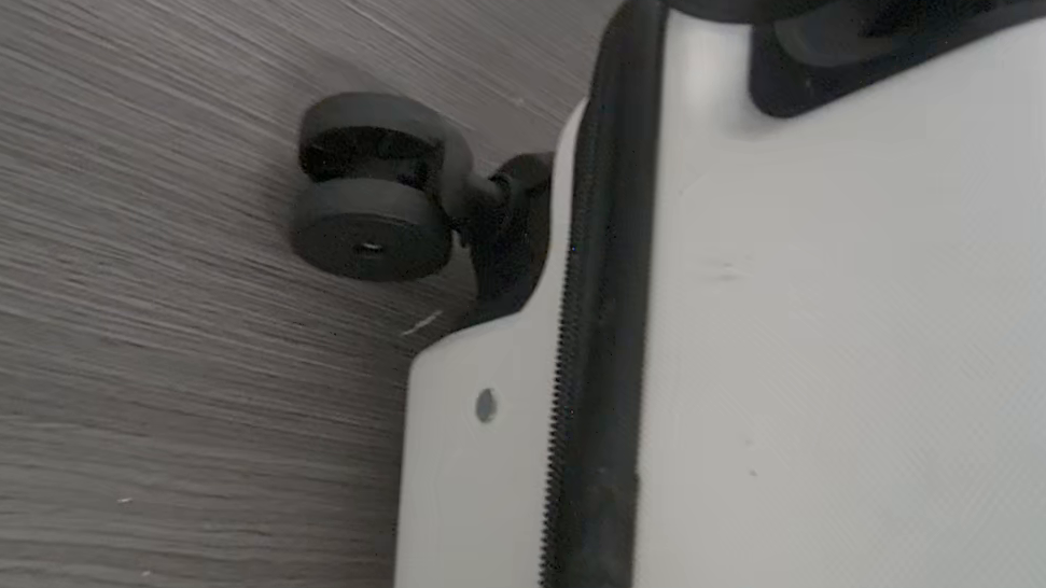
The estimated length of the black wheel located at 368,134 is 5.7 cm.
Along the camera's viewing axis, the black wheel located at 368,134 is 23.7 cm out.
